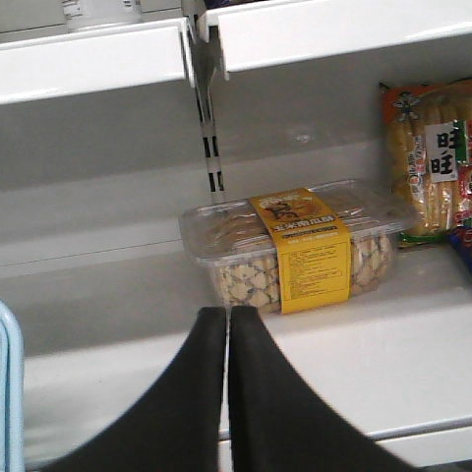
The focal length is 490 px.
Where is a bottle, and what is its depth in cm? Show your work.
Position in the image: (84, 14)
Edge pixels: (65, 15), (141, 15)
Span in the image = 141 - 65 = 76 px
True span ≈ 4.9 cm
Depth = focal length · true span / span in the image = 490 · 4.9 / 76 = 31.6 cm
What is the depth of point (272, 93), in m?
0.624
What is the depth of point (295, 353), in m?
0.449
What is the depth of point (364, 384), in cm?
40.1
